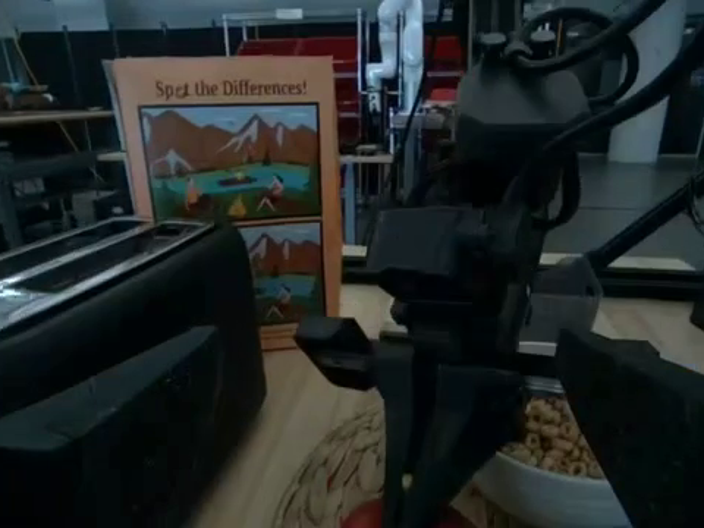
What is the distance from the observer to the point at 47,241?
1.062ft

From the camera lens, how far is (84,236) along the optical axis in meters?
0.339

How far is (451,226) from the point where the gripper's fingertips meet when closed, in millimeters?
110

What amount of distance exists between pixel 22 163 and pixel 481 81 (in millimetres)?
3757

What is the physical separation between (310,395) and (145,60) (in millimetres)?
339

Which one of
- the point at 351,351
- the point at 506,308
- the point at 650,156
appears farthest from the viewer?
the point at 650,156

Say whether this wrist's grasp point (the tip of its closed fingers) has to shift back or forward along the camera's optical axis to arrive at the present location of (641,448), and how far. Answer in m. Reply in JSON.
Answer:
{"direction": "back", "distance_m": 0.028}

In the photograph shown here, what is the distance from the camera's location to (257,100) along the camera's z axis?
451 millimetres

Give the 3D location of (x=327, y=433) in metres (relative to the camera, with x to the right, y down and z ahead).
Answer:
(-0.020, 0.143, 0.399)

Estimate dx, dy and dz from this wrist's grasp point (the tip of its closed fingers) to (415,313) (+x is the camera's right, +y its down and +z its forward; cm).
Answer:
(2.1, 0.5, 13.5)

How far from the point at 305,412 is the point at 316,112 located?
285mm

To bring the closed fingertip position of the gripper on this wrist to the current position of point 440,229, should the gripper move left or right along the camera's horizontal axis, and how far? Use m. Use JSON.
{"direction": "right", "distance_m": 0.028}

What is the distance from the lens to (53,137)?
360.0 cm

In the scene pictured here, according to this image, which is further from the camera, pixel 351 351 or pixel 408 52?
pixel 408 52

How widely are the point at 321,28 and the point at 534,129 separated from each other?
503.3 centimetres

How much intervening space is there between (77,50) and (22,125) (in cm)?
141.8

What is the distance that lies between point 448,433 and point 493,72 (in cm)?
18.1

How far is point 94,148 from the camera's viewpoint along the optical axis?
3.914 m

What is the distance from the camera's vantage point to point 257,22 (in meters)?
4.682

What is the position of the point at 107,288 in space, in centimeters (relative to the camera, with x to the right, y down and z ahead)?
(-13.0, 1.3, 25.4)

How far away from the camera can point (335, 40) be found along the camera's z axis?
4.615m

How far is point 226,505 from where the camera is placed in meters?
0.330

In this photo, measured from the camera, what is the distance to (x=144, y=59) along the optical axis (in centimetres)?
42.2

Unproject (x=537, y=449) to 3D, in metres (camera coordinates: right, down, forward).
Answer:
(0.110, 0.110, 0.277)

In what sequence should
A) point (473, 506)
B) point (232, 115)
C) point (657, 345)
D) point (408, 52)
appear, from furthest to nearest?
point (408, 52)
point (657, 345)
point (232, 115)
point (473, 506)

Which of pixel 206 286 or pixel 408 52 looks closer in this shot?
pixel 206 286

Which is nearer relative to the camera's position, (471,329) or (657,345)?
(471,329)
